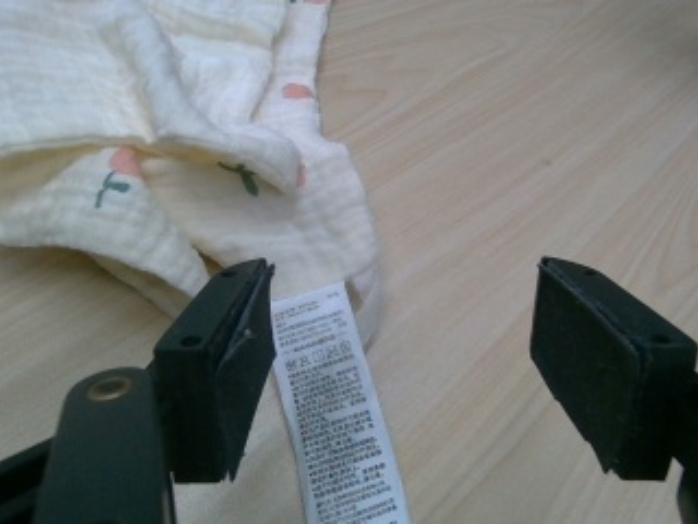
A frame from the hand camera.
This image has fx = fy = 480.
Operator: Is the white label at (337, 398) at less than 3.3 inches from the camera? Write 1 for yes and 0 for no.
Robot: 0
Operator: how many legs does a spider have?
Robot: A spider has eight legs.
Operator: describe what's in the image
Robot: Two black gripper jaws are open over a light wood-grain surface, with a cream cloth with pink flowers and a white printed tag at the left.
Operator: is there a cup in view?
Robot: No, there's no cup in view.
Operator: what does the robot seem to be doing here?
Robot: It seems to be handling or about to grasp a piece of cloth.
